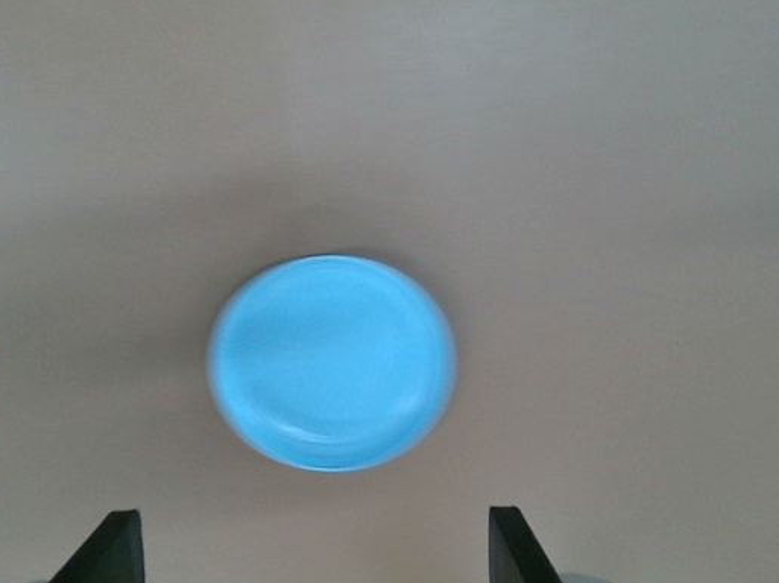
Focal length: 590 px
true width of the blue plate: 20.5 centimeters
